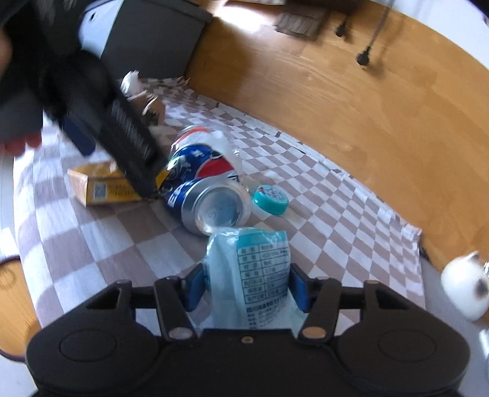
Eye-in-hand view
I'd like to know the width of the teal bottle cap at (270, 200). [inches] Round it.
2 in
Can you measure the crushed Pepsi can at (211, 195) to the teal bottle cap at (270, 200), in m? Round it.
0.12 m
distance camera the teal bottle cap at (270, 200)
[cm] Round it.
29 cm
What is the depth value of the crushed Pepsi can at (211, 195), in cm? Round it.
19 cm
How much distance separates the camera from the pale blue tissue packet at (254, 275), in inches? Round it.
4 in
